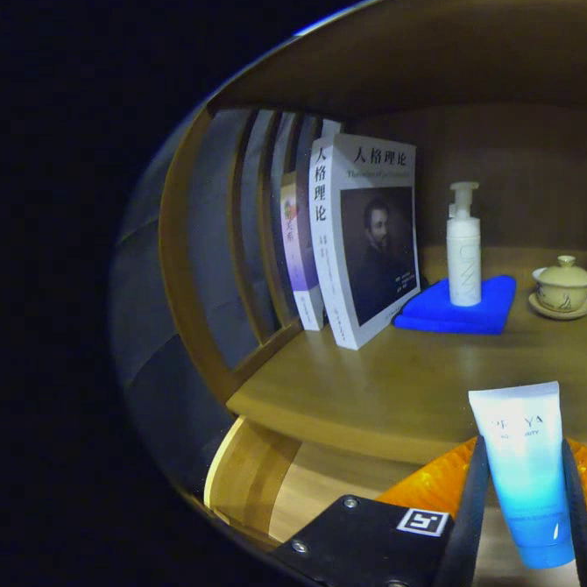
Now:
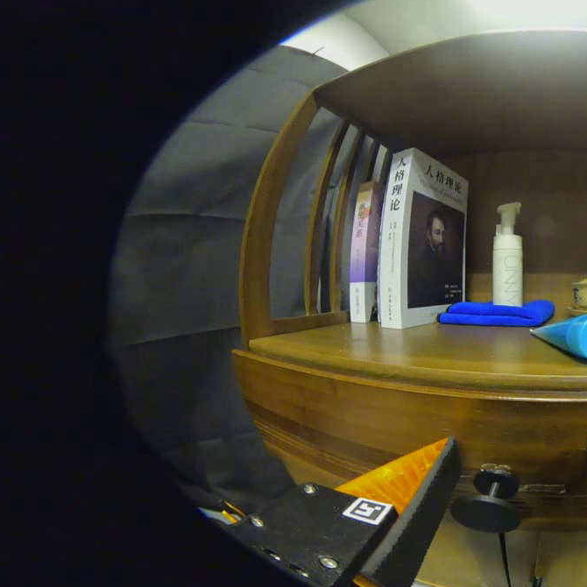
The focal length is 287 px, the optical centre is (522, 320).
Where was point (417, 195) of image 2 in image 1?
[346, 193]
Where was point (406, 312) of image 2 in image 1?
[358, 330]
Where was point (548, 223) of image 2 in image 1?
[513, 190]
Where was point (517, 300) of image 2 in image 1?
[475, 293]
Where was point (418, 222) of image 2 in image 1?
[352, 226]
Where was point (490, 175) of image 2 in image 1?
[442, 137]
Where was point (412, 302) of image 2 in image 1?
[362, 318]
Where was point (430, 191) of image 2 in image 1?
[363, 180]
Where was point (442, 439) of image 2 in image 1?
hidden
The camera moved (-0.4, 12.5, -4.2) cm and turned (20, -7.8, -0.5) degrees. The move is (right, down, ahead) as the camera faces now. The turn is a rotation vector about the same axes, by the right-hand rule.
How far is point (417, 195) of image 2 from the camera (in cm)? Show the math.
Match in image 1: (346, 193)
Lens distortion: too large to triangulate
Depth by eye: about 31.8 cm
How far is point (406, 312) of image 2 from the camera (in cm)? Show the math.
Match in image 1: (358, 330)
Lens distortion: too large to triangulate
Depth by eye: about 32.6 cm
